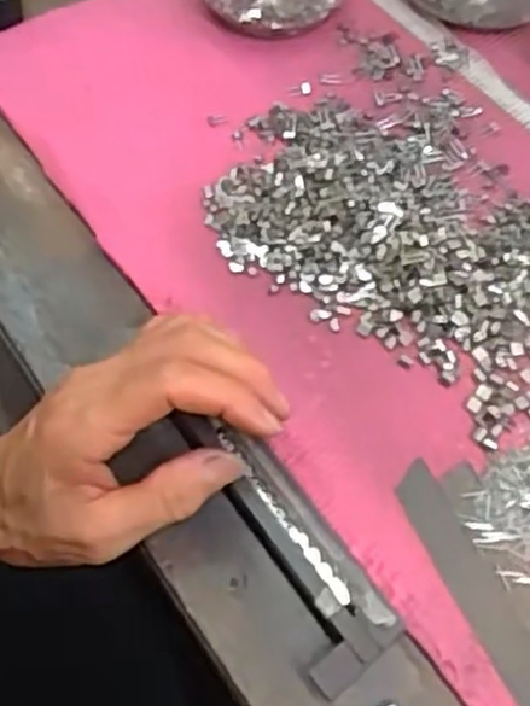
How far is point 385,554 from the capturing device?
0.375m

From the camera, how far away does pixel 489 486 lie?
0.382 metres

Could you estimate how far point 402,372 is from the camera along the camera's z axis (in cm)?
40.7

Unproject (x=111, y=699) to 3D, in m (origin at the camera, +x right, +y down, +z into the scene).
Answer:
(-0.089, 0.204, 0.581)

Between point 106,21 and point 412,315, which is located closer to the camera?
point 412,315

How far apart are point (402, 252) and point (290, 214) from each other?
0.197 ft

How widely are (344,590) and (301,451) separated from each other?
0.225 feet

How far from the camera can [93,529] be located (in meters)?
0.352

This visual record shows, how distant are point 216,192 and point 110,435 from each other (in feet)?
0.516

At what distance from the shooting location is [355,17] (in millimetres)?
495

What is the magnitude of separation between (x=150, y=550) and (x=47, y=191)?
193 millimetres

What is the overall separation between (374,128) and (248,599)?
245mm

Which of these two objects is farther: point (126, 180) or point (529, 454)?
point (126, 180)

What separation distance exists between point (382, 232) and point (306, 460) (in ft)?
0.380

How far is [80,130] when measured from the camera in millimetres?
471

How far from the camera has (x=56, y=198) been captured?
46.3 centimetres

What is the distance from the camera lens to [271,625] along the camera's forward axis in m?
0.377

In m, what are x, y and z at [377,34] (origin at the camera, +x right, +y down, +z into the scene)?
(0.065, -0.189, 0.497)

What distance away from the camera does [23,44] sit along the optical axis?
498mm

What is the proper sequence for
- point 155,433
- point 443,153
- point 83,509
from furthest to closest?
point 443,153 → point 155,433 → point 83,509

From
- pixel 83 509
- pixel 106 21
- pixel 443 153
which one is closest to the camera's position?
pixel 83 509

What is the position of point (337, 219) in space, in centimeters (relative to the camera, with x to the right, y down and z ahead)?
(3.6, -6.6, 43.0)

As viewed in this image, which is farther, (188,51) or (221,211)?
(188,51)
